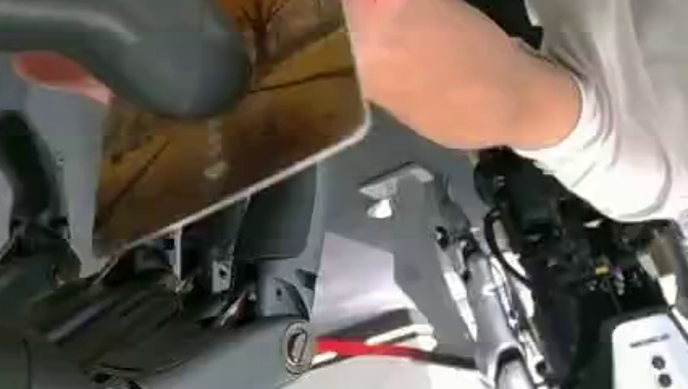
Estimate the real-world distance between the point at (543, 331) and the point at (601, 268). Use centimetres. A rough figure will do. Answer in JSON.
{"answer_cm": 21}
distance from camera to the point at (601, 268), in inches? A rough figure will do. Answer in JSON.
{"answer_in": 72}
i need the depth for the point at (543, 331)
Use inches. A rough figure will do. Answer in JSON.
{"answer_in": 73}
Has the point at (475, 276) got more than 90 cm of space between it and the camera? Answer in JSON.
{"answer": true}
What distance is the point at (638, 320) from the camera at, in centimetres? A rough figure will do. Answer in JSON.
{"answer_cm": 172}
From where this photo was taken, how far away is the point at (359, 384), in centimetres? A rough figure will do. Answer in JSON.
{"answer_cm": 718}
